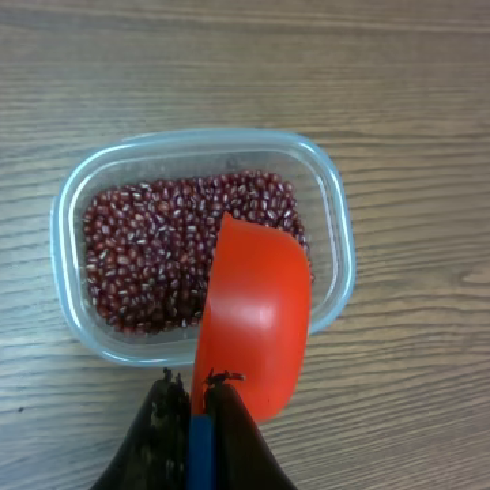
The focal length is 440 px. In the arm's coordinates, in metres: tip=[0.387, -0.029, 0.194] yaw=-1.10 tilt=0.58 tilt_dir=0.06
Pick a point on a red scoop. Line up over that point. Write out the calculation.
Red scoop: at (251, 320)
Where the gripper would land: (138, 331)
Error right in the image ≈ 0.015 m
Error up in the image ≈ 0.017 m
Image right, in the arm's axes = (cos(yaw), sin(yaw)) = (cos(-1.10), sin(-1.10)) = (0.454, -0.891)
Image up, in the arm's axes = (-sin(yaw), cos(yaw)) = (0.891, 0.454)
Move = error right * image right + error up * image up = 0.015 * (0.454, -0.891) + 0.017 * (0.891, 0.454) = (0.022, -0.006) m
Target = tip + move = (0.387, -0.029) + (0.022, -0.006) = (0.409, -0.035) m
Length of the move = sqrt(0.022^2 + (-0.006)^2) = 0.023 m
Lined up before the move (within 0.02 m)? 0.023 >= 0.02, so no
